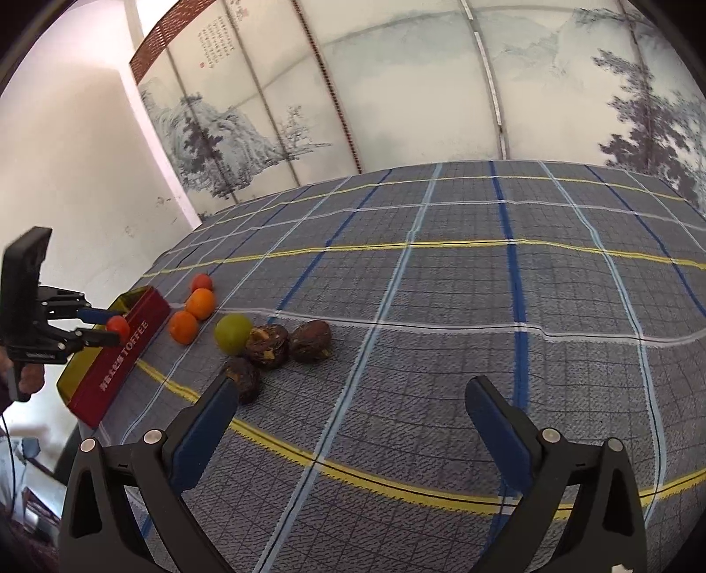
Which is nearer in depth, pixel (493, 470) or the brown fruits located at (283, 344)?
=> That would be pixel (493, 470).
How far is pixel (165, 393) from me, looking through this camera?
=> Somewhere near 21.3 centimetres.
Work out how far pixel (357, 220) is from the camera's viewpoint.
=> Pixel (357, 220) sits about 36.2 centimetres away.
